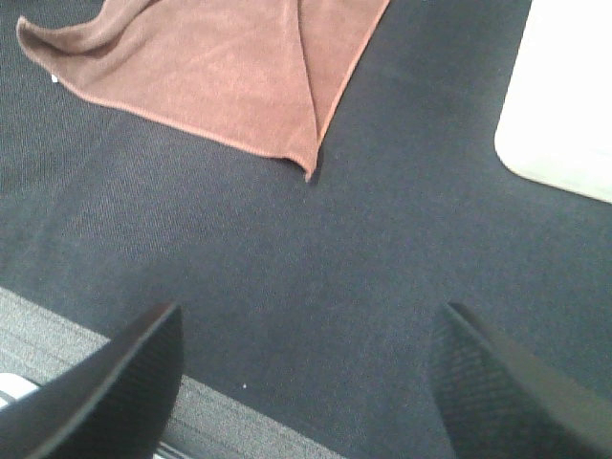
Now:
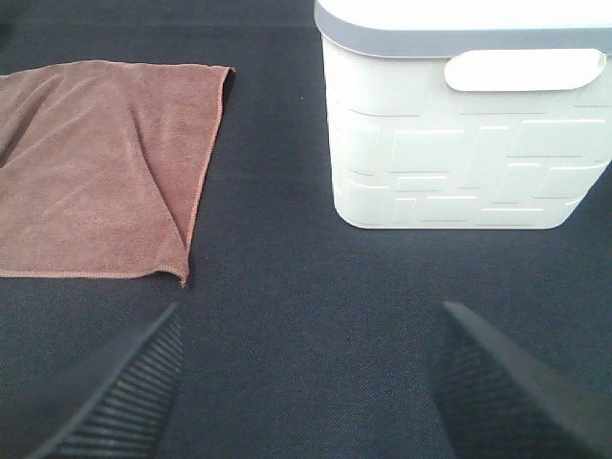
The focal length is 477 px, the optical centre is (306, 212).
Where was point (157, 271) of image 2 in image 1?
[285, 157]
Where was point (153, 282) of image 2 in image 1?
[279, 167]
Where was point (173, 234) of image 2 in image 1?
[309, 122]
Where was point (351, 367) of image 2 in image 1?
hidden
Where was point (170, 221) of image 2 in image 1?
[310, 106]
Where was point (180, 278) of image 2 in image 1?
[305, 172]
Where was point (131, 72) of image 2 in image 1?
out of view
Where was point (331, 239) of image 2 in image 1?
[477, 177]
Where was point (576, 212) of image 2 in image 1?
out of view
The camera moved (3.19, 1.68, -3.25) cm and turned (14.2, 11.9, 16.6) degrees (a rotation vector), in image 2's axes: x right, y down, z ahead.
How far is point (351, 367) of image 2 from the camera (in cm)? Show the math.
In image 1: hidden, so can't triangulate
Depth ≈ 35.6 cm
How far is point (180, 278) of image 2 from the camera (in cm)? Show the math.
In image 1: (305, 172)
Lens distortion: small
With the camera's turn undone = (305, 172) rotated by (-14.2, -11.9, -16.6) degrees = (210, 307)
Parallax in x = 210 − 180 = 30 px
Pixels from centre = 210 − 306 = -96 px
Depth = (focal length × move right − pixels from centre × move ahead) / parallax = (477 × 3.19 − (-96) × (-3.25)) / 30 = (1521.63 − 312) / 30 = 1209.63 / 30 = 40.3 cm
